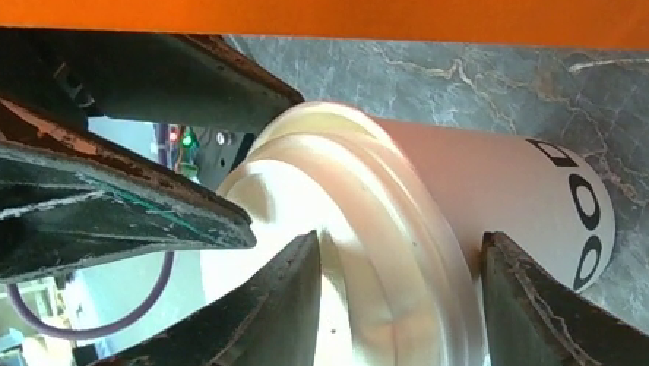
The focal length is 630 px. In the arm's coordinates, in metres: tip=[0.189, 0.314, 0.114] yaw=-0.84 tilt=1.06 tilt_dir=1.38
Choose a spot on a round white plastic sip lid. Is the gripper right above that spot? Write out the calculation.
Round white plastic sip lid: pixel (326, 179)
Going straight down, the gripper lands at: (400, 244)
Error right in the picture ~ -0.011 m
Error up in the picture ~ 0.015 m
Picture right, in the arm's axes = (cos(yaw), sin(yaw)) = (cos(-0.84), sin(-0.84)) = (0.667, -0.745)
Picture up, in the arm's axes = (-sin(yaw), cos(yaw)) = (0.745, 0.667)
Move = error right * picture right + error up * picture up = -0.011 * (0.667, -0.745) + 0.015 * (0.745, 0.667) = (0.004, 0.018) m
Target = tip + move = (0.189, 0.314) + (0.004, 0.018) = (0.193, 0.332) m
Distance to move = sqrt(0.004**2 + 0.018**2) = 0.018 m
Lined up (within 0.02 m)? 0.018 < 0.02, so yes
